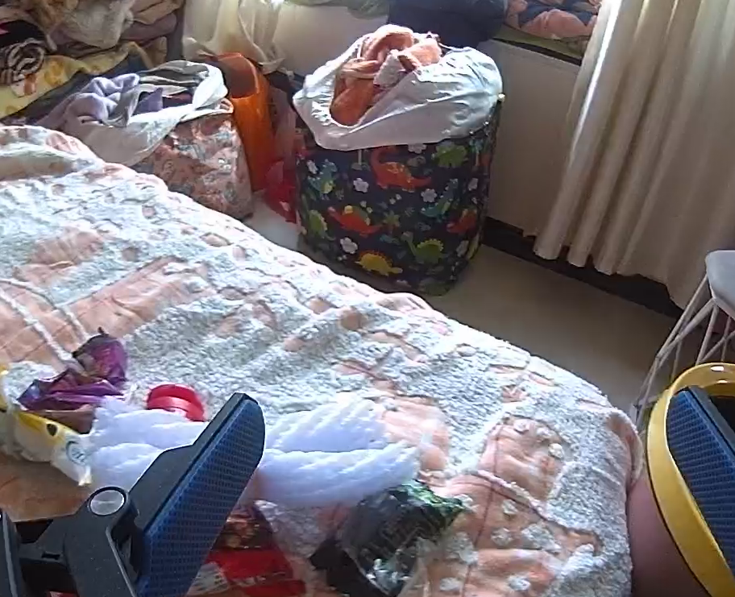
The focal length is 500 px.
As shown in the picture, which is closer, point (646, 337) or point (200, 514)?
point (200, 514)

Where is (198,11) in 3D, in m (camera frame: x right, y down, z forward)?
(-0.633, -0.966, 1.453)

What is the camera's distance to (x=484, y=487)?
0.826 ft

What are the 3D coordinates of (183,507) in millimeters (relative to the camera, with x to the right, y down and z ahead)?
(-35, 38, 81)

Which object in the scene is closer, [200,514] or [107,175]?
[200,514]

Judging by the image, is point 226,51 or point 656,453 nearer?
point 656,453

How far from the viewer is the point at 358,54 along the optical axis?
1125 millimetres

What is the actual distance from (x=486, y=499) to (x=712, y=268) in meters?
0.75

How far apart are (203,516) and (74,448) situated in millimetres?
156

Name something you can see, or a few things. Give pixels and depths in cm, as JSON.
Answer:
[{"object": "bedspread", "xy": [379, 348], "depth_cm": 35.1}]

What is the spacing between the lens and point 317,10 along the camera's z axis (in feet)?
4.87

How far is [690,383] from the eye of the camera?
11.97 inches

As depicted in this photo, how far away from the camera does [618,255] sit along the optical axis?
1.26 meters

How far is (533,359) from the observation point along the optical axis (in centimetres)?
37.5

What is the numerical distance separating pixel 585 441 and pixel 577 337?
101.2 cm

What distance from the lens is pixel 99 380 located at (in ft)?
0.76

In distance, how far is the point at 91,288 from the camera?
338 millimetres

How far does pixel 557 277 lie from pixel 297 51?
1169 mm
